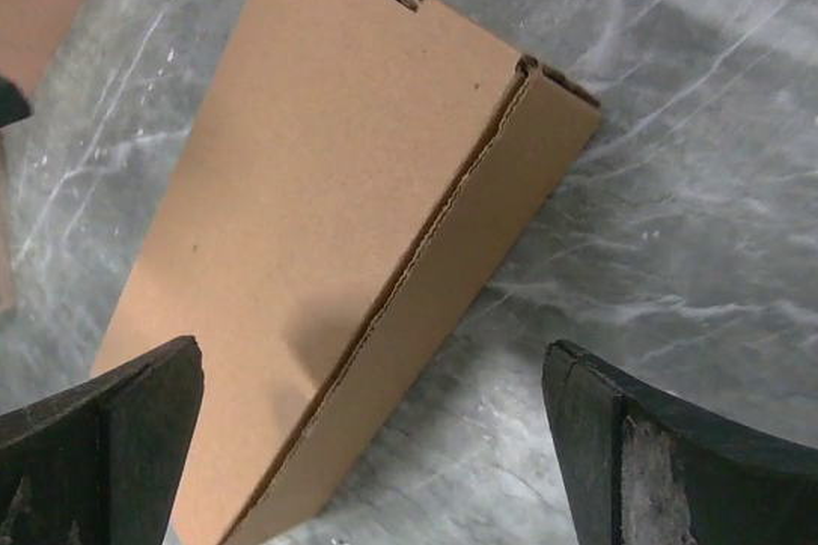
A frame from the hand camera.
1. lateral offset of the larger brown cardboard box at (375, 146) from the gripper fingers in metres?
left 0.002
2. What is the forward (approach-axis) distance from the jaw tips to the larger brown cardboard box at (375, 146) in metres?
0.035
